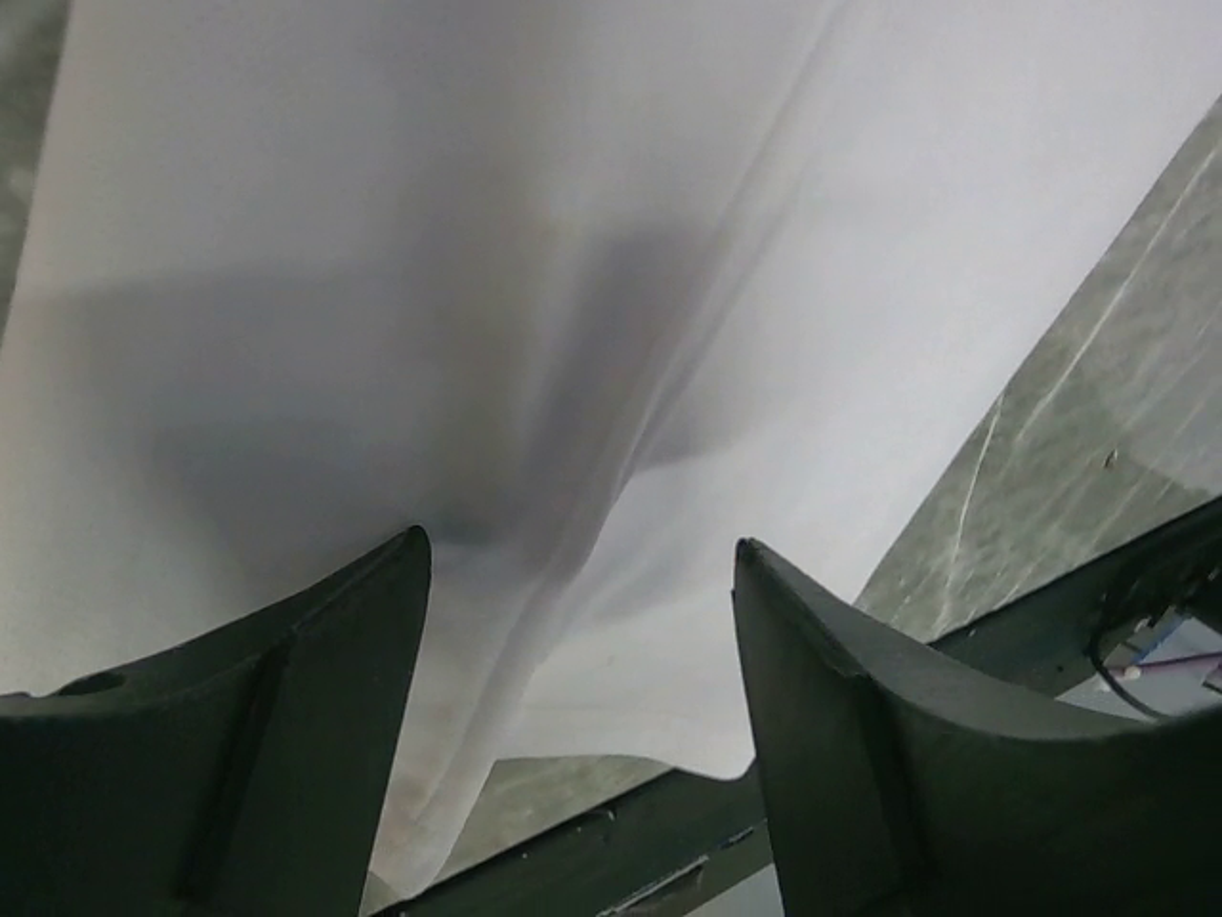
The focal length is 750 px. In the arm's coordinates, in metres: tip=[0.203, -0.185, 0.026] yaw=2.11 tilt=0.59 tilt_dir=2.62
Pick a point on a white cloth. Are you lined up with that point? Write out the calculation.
White cloth: pixel (600, 291)
Spot straight below the gripper: (537, 500)
Error right in the picture ~ 0.015 m
Error up in the picture ~ 0.046 m
Picture right, in the arm's axes = (cos(yaw), sin(yaw)) = (cos(2.11), sin(2.11)) = (-0.513, 0.858)
Picture up, in the arm's axes = (-sin(yaw), cos(yaw)) = (-0.858, -0.513)
Move = error right * picture right + error up * picture up = 0.015 * (-0.513, 0.858) + 0.046 * (-0.858, -0.513) = (-0.047, -0.011) m
Target = tip + move = (0.203, -0.185) + (-0.047, -0.011) = (0.156, -0.196) m
Length of the move = sqrt((-0.047)**2 + (-0.011)**2) = 0.048 m
Lined up (within 0.02 m)? 0.048 >= 0.02, so no
